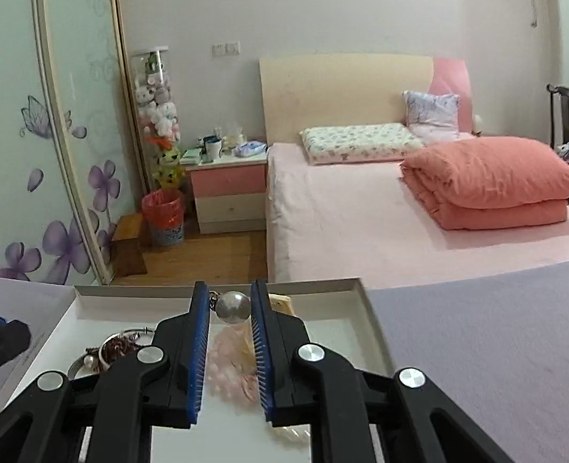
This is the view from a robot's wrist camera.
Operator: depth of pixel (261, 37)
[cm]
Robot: 183.0 centimeters, roughly.
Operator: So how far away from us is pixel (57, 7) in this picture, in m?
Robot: About 1.012 meters from the camera.
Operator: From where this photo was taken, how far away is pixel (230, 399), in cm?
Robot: 24.8 centimeters, roughly.
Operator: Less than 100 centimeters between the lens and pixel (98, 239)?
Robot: No.
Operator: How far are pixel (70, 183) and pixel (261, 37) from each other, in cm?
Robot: Approximately 143.7 centimeters.
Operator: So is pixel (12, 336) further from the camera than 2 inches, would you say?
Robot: Yes.
